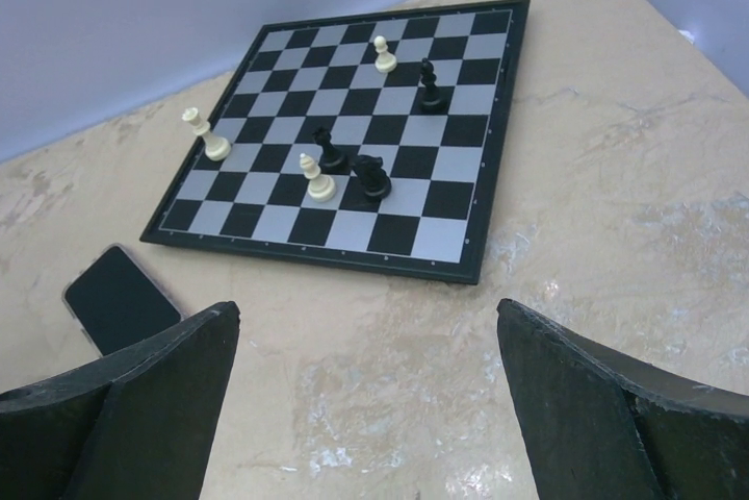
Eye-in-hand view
**With respect to the gripper, is the chessboard at pixel (238, 208) located on the left or on the right? Tell me briefly.**
My answer: left.

**Would you say the phone at pixel (122, 309) is left or right of the gripper? Answer in a sentence.**
That's left.

**Advance the TCP 7.8 centimeters along its approach direction: would it remain short of the phone at pixel (122, 309)? True or false?**
True

**Report the distance the chessboard at pixel (238, 208) lies ahead of the fingertips along the gripper's heading. In cm, please. Answer in a sentence.**
That'd be 22.9 centimeters.

